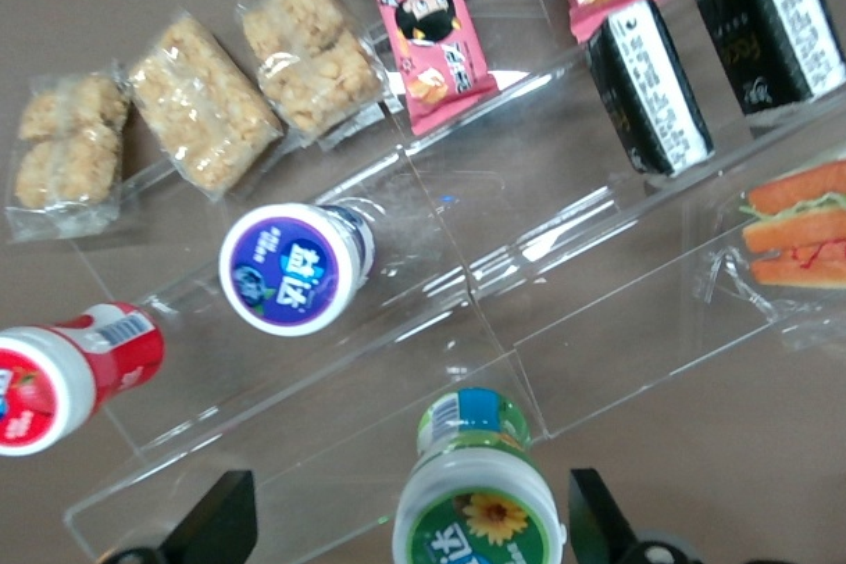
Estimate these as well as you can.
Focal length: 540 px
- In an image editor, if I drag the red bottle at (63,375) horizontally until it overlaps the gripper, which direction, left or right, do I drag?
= right
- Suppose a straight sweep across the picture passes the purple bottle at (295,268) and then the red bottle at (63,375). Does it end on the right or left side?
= left
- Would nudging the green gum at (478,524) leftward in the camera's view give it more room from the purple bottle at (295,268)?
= no
